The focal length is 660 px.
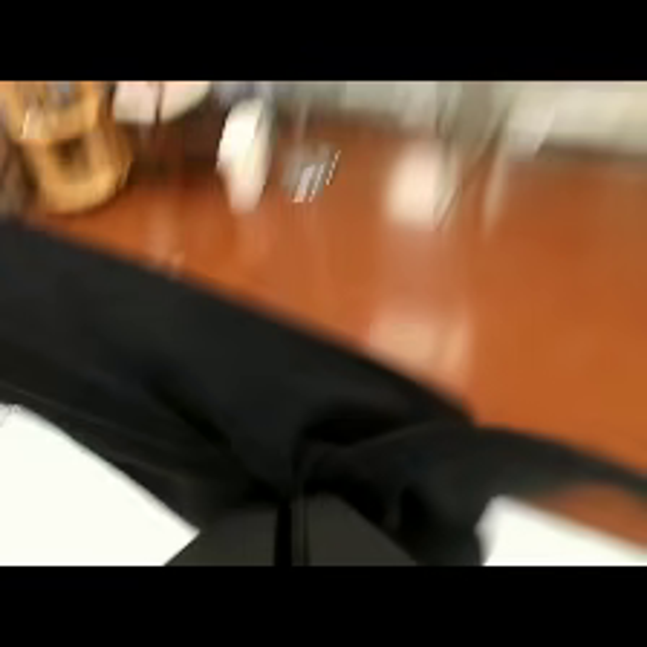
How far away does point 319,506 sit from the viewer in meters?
0.164

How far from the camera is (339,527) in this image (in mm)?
150

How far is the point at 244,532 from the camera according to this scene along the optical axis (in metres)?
0.145
